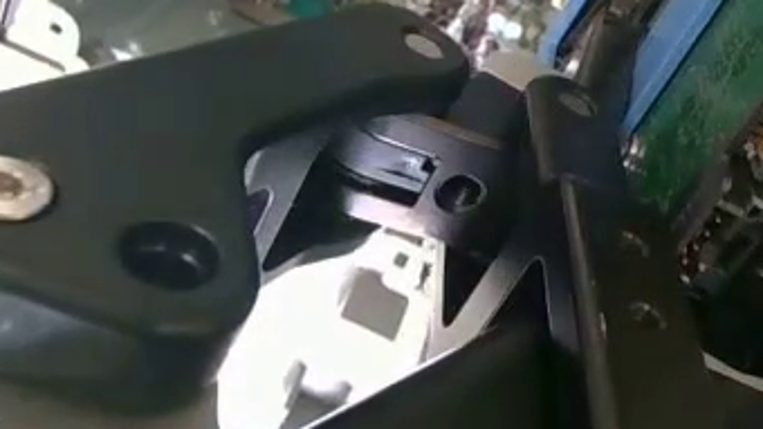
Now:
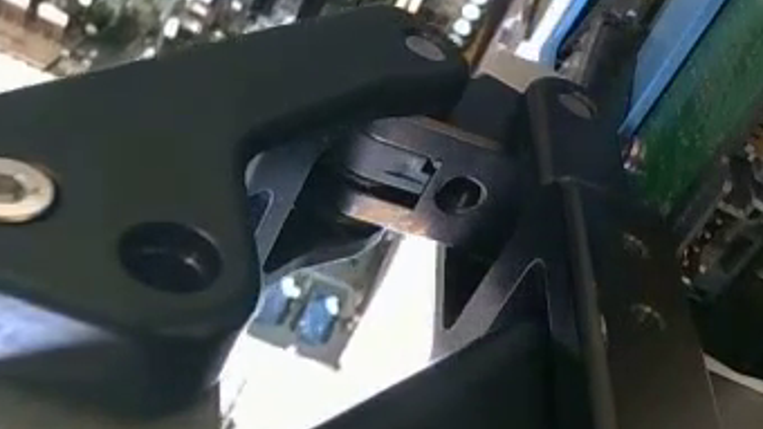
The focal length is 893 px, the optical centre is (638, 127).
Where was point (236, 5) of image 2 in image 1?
hidden
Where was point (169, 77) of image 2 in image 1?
on the gripper
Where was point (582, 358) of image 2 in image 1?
on the gripper
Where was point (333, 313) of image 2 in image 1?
hidden
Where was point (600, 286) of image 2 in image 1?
on the gripper
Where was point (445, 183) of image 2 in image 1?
moved
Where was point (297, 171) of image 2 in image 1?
on the gripper
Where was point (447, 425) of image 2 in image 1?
on the gripper
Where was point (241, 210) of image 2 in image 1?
on the gripper
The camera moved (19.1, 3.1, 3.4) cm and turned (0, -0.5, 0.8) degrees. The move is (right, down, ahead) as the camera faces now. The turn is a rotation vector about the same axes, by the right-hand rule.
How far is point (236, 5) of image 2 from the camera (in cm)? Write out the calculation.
Same point in image 1: hidden, so can't triangulate
Depth by eye ≈ 43.6 cm
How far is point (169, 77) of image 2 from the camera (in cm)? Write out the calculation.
Same point in image 1: it moves with the camera, so can't triangulate
Depth by eye ≈ 8.4 cm
